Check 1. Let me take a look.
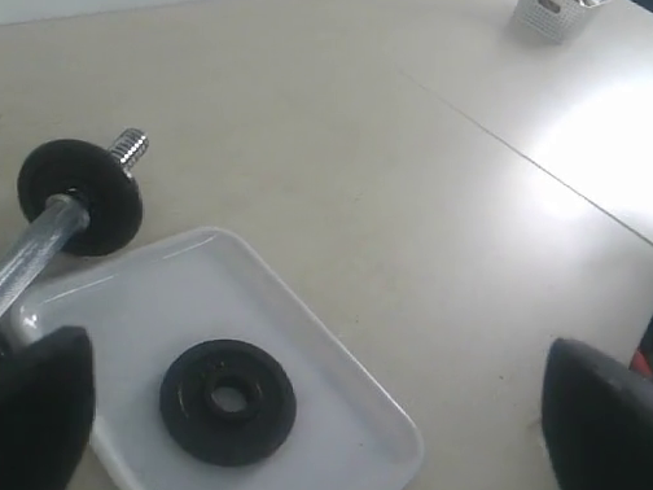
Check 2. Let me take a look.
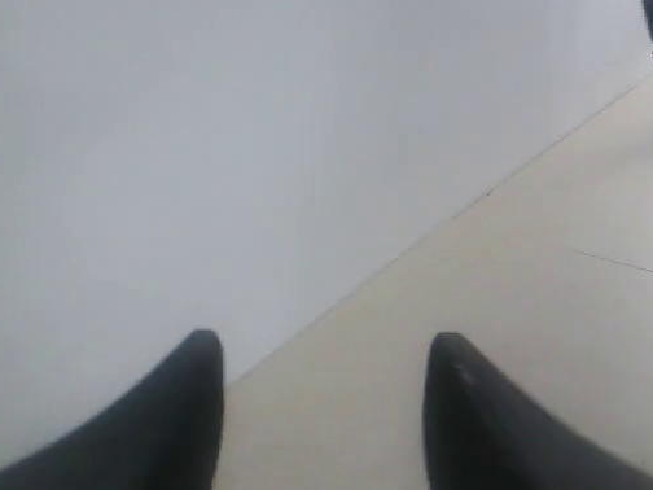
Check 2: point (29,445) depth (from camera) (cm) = 51
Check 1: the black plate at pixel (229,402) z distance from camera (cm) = 44
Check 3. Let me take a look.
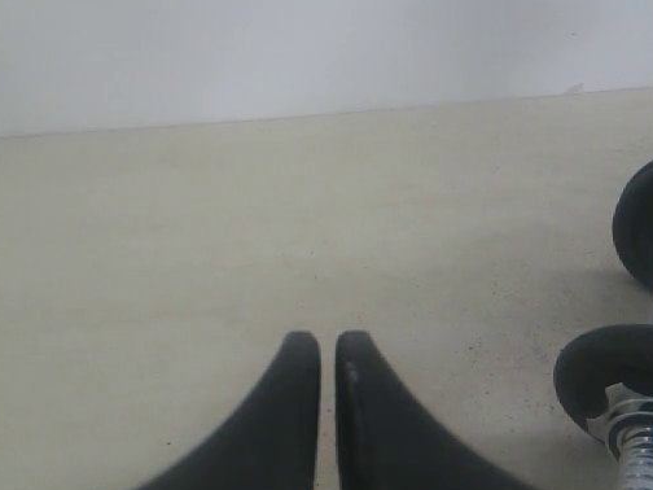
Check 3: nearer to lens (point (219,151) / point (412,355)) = point (412,355)
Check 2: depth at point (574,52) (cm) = 103
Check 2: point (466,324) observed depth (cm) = 76
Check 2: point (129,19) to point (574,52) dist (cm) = 81
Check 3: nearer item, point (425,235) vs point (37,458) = point (37,458)
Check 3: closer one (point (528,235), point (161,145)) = point (528,235)
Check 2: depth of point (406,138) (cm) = 77
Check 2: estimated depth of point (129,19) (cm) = 46
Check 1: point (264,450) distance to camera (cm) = 41
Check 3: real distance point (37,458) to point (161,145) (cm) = 35
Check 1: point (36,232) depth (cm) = 43
